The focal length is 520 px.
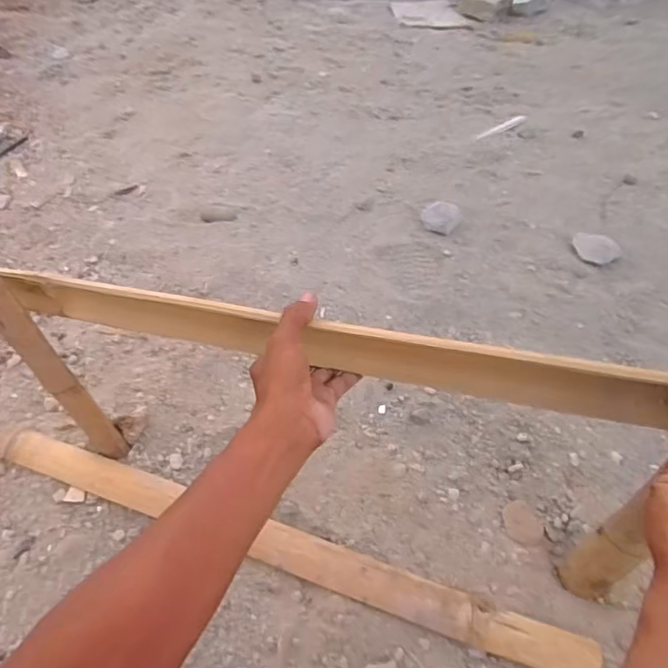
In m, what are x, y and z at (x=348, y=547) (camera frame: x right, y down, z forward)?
(0.017, 0.256, 0.626)

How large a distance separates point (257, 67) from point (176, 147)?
0.464 metres

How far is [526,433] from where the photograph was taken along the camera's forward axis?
0.746m

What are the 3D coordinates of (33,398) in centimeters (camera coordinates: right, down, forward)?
(-48.6, 10.5, 81.6)

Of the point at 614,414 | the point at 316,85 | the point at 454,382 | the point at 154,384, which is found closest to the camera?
the point at 614,414

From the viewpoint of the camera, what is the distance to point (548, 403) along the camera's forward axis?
18.32 inches

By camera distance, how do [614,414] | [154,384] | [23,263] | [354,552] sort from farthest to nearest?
[23,263]
[154,384]
[354,552]
[614,414]

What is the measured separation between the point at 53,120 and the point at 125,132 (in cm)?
26.3

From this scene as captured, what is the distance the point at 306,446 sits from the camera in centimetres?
39.1

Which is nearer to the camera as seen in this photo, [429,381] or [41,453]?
[429,381]

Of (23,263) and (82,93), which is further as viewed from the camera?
(82,93)

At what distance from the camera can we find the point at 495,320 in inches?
34.28

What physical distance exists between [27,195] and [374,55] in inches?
45.38

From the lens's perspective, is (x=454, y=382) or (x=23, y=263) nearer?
(x=454, y=382)

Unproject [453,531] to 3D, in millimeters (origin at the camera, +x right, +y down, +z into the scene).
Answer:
(145, 241, 646)

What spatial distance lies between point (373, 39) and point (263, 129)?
84.8 cm

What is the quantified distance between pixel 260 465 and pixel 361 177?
2.946 ft

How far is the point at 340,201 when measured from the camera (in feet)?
3.577

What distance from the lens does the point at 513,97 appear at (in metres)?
1.524

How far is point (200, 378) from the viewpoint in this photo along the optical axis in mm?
813

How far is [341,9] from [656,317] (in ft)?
5.735

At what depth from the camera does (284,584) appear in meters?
0.615

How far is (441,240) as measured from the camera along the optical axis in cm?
101.1
